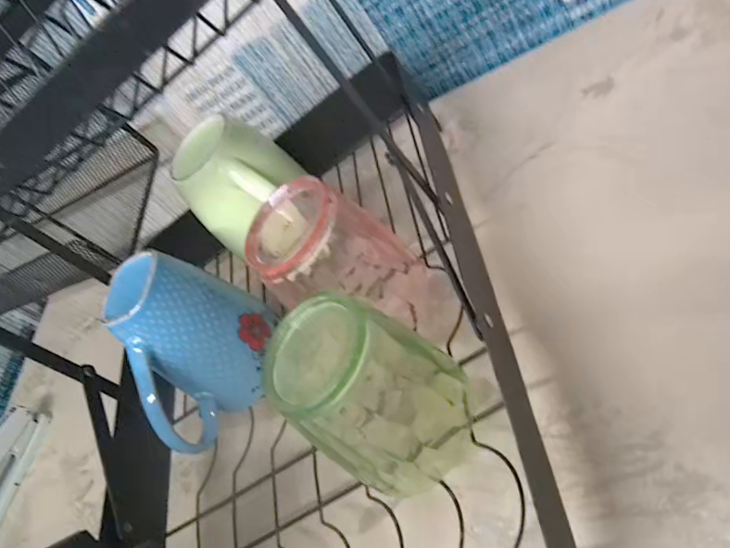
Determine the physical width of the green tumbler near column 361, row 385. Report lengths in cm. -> Around 7.2 cm across.
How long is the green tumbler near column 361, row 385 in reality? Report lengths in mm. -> Looks like 120 mm.
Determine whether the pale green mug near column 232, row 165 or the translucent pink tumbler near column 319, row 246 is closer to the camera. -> The translucent pink tumbler, it seems.
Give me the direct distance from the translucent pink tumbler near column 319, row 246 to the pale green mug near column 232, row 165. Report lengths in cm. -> Best guess: 11.9 cm.
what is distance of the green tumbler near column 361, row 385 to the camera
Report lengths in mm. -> Roughly 289 mm.
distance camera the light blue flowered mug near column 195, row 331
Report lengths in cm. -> Around 41.0 cm.
